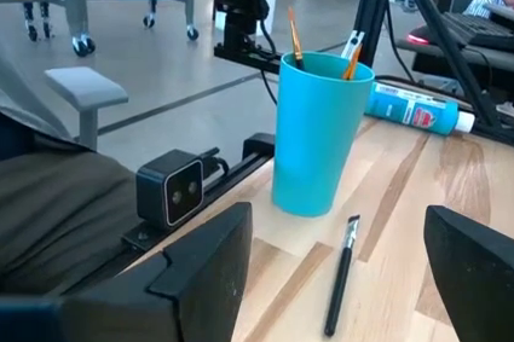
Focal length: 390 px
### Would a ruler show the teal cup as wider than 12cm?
No

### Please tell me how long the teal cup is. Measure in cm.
14cm

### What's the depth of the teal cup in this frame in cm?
31cm

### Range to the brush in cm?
28cm

